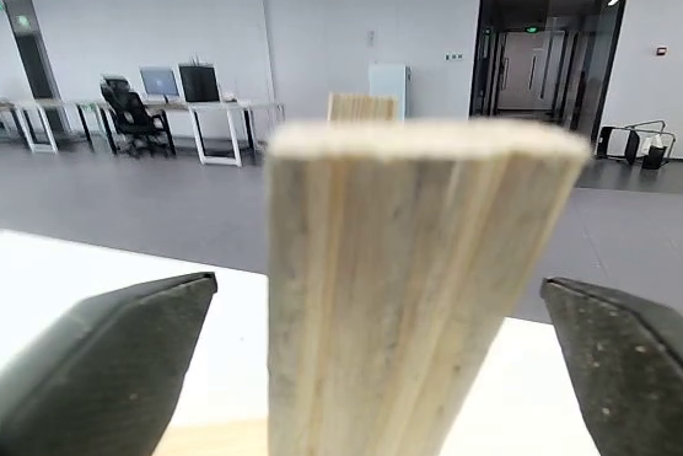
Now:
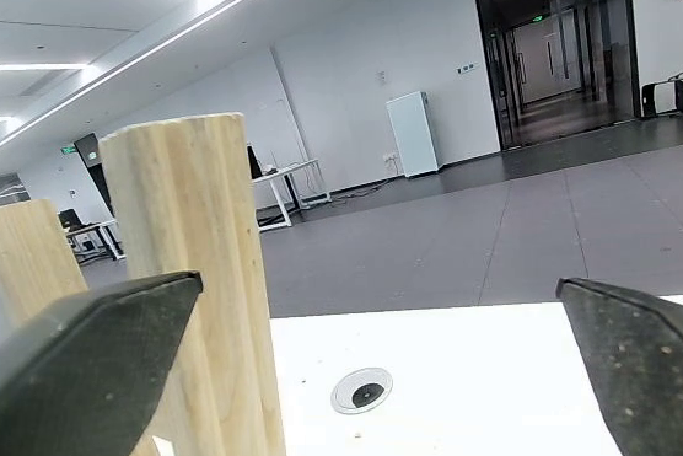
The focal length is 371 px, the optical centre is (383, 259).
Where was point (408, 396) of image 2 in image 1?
hidden
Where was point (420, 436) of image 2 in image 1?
hidden
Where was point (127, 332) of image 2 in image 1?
on the gripper
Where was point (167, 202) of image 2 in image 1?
moved
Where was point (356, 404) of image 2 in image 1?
hidden
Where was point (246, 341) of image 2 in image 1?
moved
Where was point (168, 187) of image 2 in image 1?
moved
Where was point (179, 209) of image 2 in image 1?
moved
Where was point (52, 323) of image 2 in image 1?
on the gripper
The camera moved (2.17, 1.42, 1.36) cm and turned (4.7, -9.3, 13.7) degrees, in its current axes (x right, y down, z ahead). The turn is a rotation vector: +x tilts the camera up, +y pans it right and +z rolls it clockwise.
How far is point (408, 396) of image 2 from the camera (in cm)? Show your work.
Match in image 1: hidden, so can't triangulate
Depth ≈ 30.9 cm
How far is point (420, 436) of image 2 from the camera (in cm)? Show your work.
Match in image 1: hidden, so can't triangulate
Depth ≈ 26.8 cm
